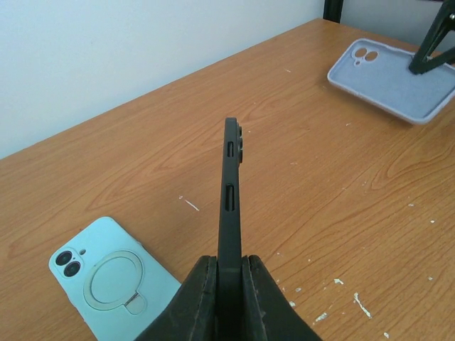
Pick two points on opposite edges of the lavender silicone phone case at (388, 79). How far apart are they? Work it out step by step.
Actual size ~ 15.2 cm
Opposite edges: (336, 62), (449, 100)
Apparent size = sqrt((449 - 336)**2 + (100 - 62)**2) = 119 px
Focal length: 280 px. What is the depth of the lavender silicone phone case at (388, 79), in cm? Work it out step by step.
Distance from the camera = focal length * actual size / apparent size = 280 * 15.2 / 119 = 35.8 cm
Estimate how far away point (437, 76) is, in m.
0.33
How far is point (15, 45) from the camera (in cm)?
36.9
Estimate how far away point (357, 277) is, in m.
0.24
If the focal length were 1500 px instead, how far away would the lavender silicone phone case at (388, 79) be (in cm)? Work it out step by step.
Distance from the camera = focal length * actual size / apparent size = 1500 * 15.2 / 119 = 191.6 cm
